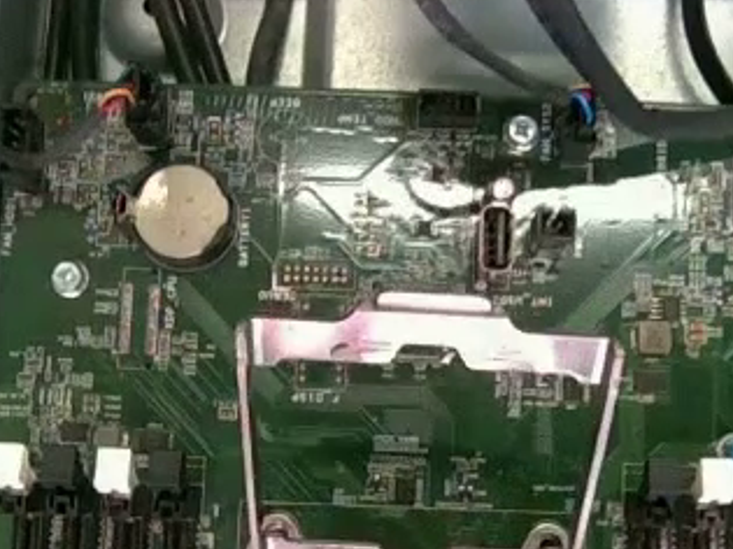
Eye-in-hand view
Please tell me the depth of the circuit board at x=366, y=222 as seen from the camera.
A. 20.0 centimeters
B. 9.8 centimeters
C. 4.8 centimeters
A.
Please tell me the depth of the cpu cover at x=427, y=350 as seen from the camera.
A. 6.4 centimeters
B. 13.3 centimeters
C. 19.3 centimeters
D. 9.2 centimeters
C.
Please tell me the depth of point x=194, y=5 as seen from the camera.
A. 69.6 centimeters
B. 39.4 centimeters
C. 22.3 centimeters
C.
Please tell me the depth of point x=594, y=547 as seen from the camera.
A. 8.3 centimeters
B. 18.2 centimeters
B.
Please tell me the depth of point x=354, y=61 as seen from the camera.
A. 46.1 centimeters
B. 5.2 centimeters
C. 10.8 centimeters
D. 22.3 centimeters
D.
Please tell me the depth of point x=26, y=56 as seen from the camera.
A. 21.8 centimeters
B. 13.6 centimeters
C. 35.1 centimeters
A.
